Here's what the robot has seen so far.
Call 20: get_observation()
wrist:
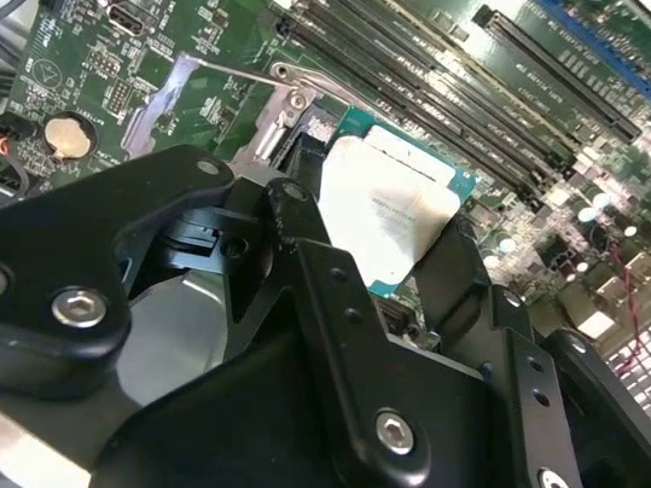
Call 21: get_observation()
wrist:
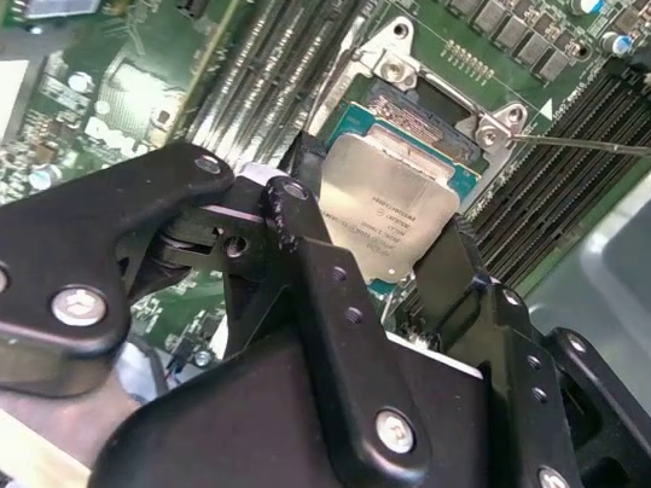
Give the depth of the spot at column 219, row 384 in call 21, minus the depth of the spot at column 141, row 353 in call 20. -5.8 in
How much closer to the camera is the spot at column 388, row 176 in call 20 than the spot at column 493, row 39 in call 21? 1.3 in
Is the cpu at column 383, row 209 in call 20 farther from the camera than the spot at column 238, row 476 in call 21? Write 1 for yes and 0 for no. 1
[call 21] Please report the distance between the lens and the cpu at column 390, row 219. about 5.7 in
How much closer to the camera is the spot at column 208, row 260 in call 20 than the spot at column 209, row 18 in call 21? 2.6 in
